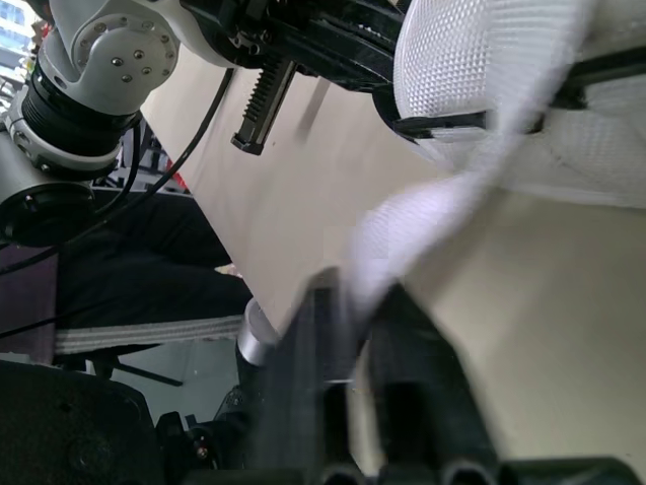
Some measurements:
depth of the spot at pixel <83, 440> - 8 in
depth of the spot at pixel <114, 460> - 8 in
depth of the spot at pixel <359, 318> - 3 in
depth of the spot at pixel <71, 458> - 8 in
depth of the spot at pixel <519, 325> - 5 in
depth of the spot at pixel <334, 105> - 8 in
